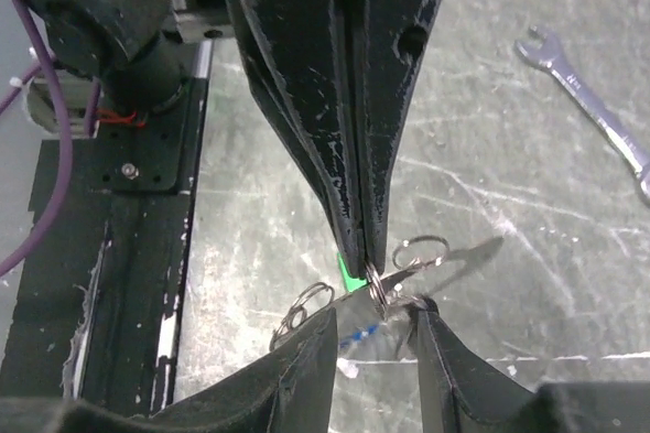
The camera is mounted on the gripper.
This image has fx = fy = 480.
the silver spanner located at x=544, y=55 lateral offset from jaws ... 15.0 cm to the right.
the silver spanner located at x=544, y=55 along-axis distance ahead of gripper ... 37.4 cm.
